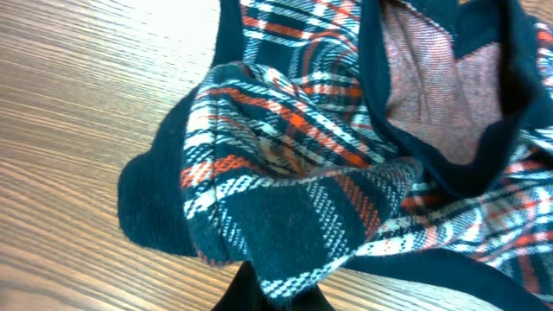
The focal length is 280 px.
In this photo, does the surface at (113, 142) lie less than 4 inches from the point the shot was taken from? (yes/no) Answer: No
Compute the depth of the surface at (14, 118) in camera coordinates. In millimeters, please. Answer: About 192 millimeters
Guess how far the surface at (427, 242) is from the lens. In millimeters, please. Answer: About 137 millimeters
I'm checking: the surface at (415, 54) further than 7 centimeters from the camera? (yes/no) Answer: Yes
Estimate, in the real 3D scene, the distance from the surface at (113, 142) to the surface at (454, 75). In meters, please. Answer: About 0.213 meters
